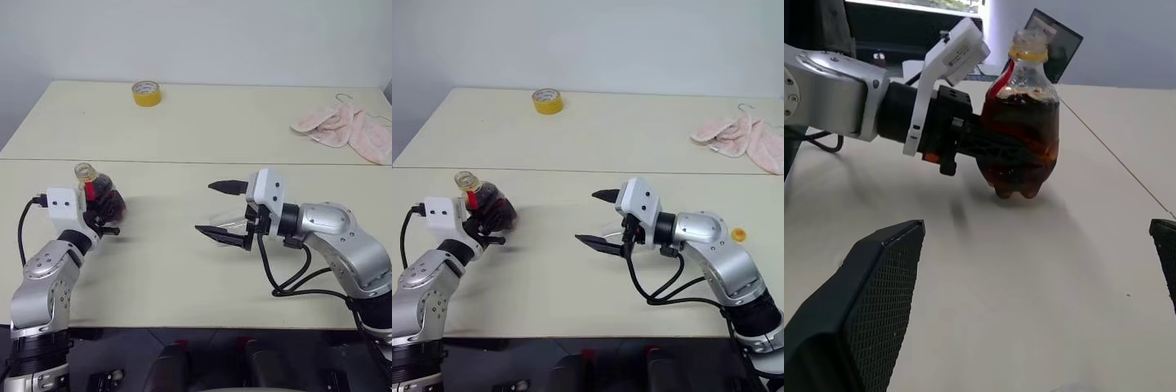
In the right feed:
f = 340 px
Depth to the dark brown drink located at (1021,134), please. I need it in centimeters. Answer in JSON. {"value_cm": 29.7}
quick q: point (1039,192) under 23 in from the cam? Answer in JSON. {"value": true}
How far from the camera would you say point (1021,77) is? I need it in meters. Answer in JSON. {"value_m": 0.279}
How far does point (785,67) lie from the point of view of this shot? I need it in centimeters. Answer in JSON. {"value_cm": 24.3}
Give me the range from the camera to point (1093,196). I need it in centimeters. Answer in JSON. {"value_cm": 35.9}
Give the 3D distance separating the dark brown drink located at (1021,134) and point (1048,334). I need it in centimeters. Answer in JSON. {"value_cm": 16.5}
